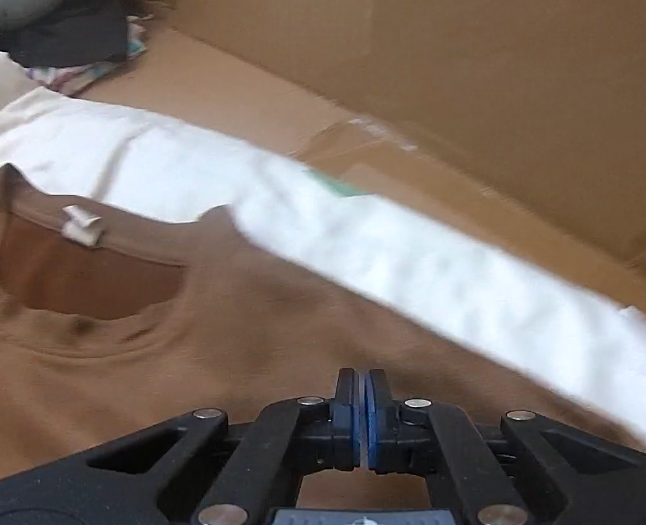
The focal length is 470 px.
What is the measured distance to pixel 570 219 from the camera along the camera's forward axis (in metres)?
0.235

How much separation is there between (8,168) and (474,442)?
12.98 inches

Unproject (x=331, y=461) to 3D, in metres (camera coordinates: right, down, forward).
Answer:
(0.001, 0.039, 0.090)

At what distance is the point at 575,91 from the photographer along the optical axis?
7.56 inches

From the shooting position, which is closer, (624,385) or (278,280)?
(624,385)

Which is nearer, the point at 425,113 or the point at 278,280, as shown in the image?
the point at 278,280

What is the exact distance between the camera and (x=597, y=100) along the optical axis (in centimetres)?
18.5

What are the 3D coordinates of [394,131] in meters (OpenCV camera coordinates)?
(0.046, -0.086, 0.309)

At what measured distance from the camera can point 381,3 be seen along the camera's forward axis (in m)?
0.258

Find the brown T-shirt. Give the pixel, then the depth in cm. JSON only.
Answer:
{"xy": [52, 383], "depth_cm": 18.8}

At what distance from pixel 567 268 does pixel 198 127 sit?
248 mm

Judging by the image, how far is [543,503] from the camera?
62mm

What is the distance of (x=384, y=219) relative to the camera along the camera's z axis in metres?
0.242

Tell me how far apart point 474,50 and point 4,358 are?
0.283 meters

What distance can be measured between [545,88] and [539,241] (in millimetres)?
81

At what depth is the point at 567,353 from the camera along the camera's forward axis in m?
0.178

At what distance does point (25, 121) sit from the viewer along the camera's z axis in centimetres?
33.9

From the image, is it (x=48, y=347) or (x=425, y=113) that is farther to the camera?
(x=425, y=113)
